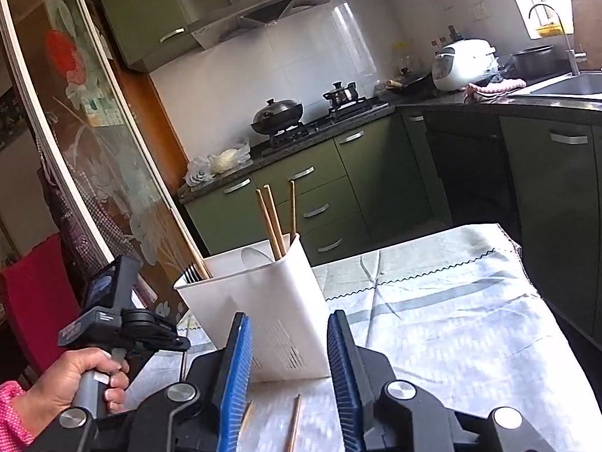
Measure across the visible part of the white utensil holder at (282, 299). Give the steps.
Real span ≈ 16.4 cm
Edges: (234, 249), (280, 380)
Span in pixels = √((280 - 234)² + (380 - 249)²) = 139 px
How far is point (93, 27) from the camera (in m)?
1.486
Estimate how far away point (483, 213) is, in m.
1.332
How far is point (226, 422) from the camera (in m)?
0.073
